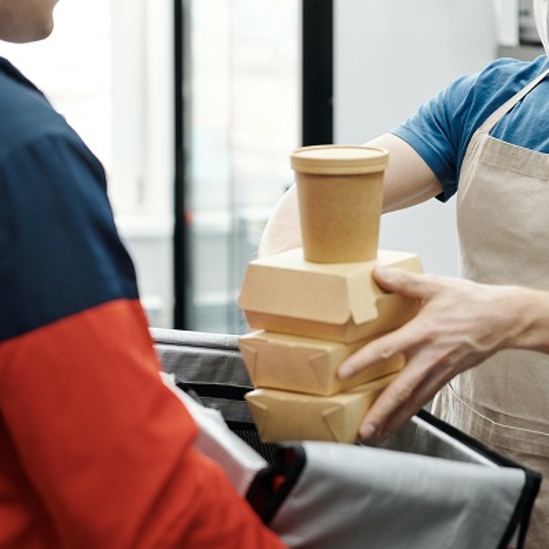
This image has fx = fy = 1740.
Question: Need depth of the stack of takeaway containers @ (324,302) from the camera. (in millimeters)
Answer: Its depth is about 1629 millimeters.

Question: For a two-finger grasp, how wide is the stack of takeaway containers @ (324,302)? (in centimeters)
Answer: 16.4 centimeters, roughly.

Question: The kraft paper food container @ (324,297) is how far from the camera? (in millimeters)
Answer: It's about 1630 millimeters away.

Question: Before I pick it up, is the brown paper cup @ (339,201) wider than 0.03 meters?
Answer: yep

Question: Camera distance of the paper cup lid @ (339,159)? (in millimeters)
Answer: 1631 millimeters or so.

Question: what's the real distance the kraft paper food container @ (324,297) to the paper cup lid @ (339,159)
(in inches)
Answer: Roughly 5.1 inches.

